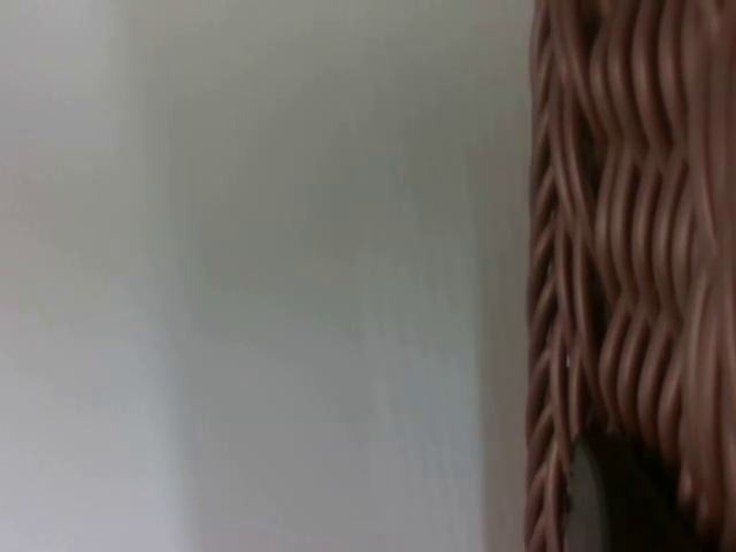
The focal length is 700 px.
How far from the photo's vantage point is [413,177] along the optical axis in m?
0.17

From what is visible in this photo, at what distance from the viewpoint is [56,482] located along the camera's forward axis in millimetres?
157

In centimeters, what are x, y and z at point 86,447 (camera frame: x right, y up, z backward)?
(-6.3, -3.5, -15.8)

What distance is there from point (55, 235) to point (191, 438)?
0.06 metres

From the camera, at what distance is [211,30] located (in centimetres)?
15.6

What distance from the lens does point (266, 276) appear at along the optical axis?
16.5cm

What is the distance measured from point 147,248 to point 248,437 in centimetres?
5.1

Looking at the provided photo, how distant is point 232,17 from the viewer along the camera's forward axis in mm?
157

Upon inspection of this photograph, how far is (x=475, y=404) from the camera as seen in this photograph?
0.633 ft

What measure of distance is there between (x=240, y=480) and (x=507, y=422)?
7.5cm

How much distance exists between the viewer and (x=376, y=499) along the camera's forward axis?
0.612ft

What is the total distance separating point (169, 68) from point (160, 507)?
10.0 centimetres

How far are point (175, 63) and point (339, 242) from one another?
0.05 meters

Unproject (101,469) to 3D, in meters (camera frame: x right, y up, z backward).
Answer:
(-0.061, -0.041, -0.160)

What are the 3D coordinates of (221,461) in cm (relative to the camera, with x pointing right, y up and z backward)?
(-3.6, -4.1, -16.9)

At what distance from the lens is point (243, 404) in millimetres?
169

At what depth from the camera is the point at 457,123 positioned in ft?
0.58

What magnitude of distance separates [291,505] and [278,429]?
2.1 cm
